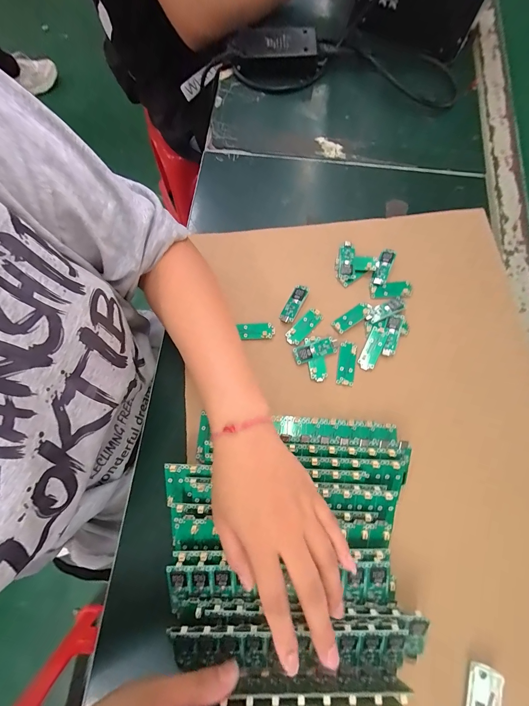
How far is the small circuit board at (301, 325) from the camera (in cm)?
34.9
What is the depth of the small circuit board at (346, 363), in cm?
33.8
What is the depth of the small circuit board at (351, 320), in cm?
35.0
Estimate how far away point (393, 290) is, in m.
0.358
